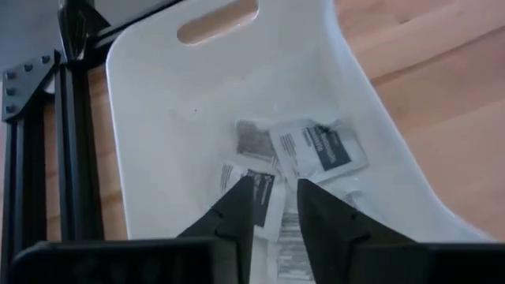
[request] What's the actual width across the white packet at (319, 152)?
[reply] Approximately 5.6 cm.
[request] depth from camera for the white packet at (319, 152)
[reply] Roughly 18.2 cm from the viewpoint.
